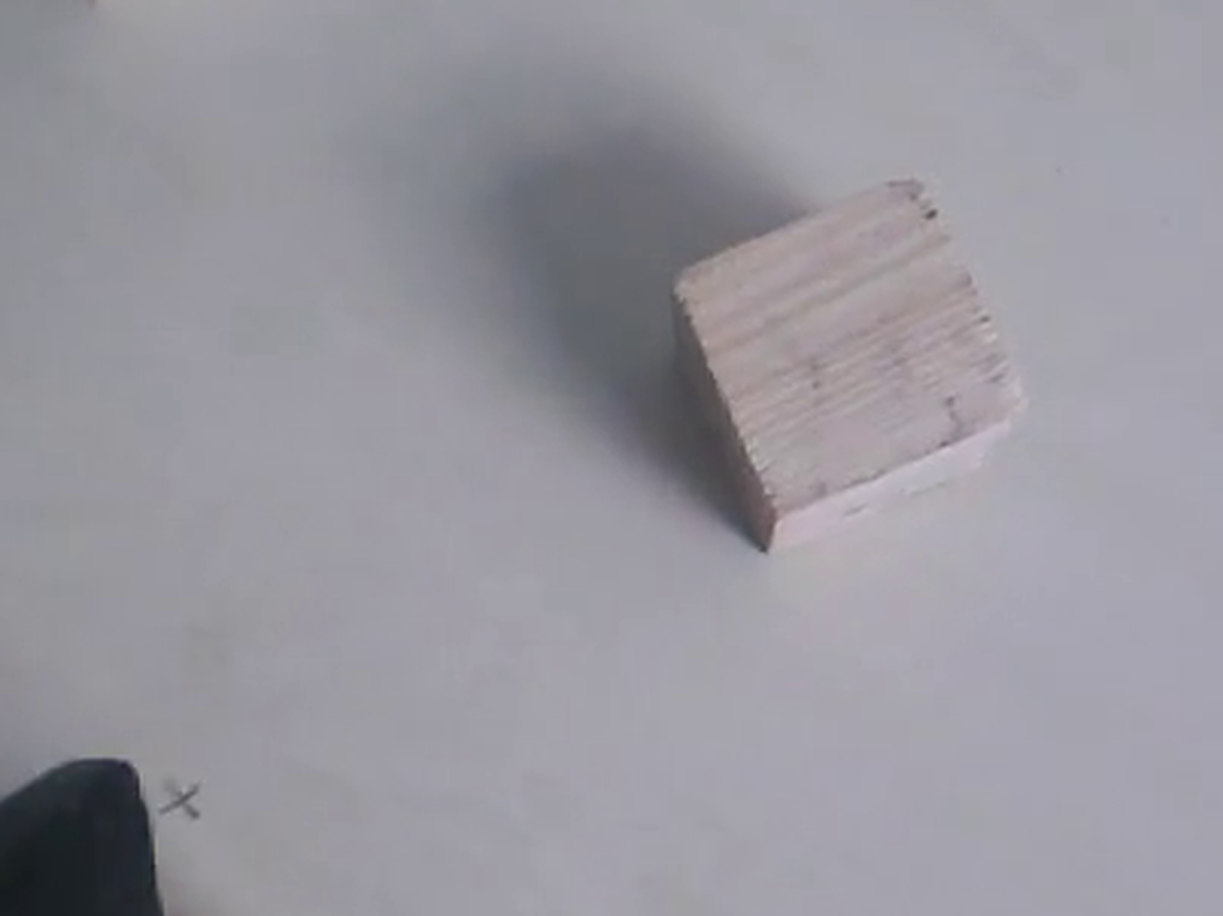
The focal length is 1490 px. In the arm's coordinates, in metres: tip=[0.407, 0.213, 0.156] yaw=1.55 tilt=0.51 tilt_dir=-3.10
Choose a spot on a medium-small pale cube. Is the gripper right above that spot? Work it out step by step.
Medium-small pale cube: pixel (848, 365)
Where the gripper would land: (732, 747)
Gap right in the picture ≈ 0.020 m
Gap up in the picture ≈ 0.069 m
Picture right, in the arm's axes = (cos(yaw), sin(yaw)) = (cos(1.55), sin(1.55)) = (0.021, 1.000)
Picture up, in the arm's axes = (-sin(yaw), cos(yaw)) = (-1.000, 0.021)
Move = gap right × picture right + gap up × picture up = 0.020 × (0.021, 1.000) + 0.069 × (-1.000, 0.021) = (-0.069, 0.021) m
Goal = tip + move = (0.407, 0.213) + (-0.069, 0.021) = (0.338, 0.234) m
Length of the move = √((-0.069)² + 0.021²) = 0.072 m
Lined up (within 0.02 m)? 0.072 ≥ 0.02, so no
